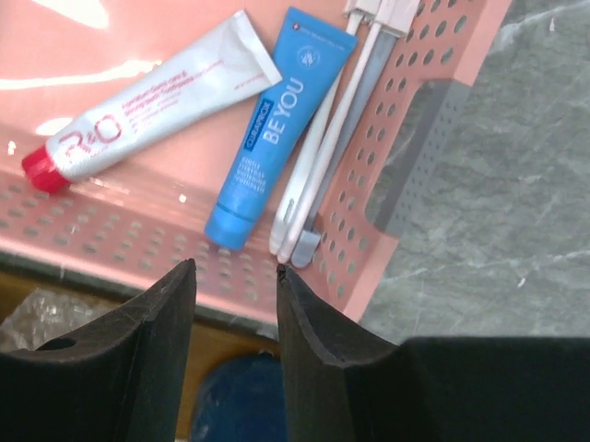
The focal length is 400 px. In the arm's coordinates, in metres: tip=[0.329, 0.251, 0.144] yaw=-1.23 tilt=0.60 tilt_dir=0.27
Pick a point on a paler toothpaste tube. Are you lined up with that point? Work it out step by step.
Paler toothpaste tube: at (221, 69)
Where the gripper would land if lowered straight down: (234, 204)
Error right in the picture ~ -0.006 m
Error up in the picture ~ 0.079 m
Picture right, in the arm's axes = (cos(yaw), sin(yaw)) = (cos(-1.23), sin(-1.23)) = (0.334, -0.942)
Picture up, in the arm's axes = (-sin(yaw), cos(yaw)) = (0.942, 0.334)
Move = error right * picture right + error up * picture up = -0.006 * (0.334, -0.942) + 0.079 * (0.942, 0.334) = (0.072, 0.032) m
Target = tip + move = (0.329, 0.251) + (0.072, 0.032) = (0.401, 0.283) m
Length of the move = sqrt(0.072**2 + 0.032**2) = 0.079 m
Lined up (within 0.02 m)? 0.079 >= 0.02, so no
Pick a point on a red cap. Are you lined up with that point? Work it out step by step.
Red cap: at (42, 174)
Where the gripper would land if lowered straight down: (234, 204)
Error right in the picture ~ -0.112 m
Error up in the picture ~ 0.020 m
Picture right, in the arm's axes = (cos(yaw), sin(yaw)) = (cos(-1.23), sin(-1.23)) = (0.334, -0.942)
Picture up, in the arm's axes = (-sin(yaw), cos(yaw)) = (0.942, 0.334)
Move = error right * picture right + error up * picture up = -0.112 * (0.334, -0.942) + 0.020 * (0.942, 0.334) = (-0.019, 0.112) m
Target = tip + move = (0.329, 0.251) + (-0.019, 0.112) = (0.310, 0.363) m
Length of the move = sqrt((-0.019)**2 + 0.112**2) = 0.114 m
Lined up (within 0.02 m)? 0.114 >= 0.02, so no
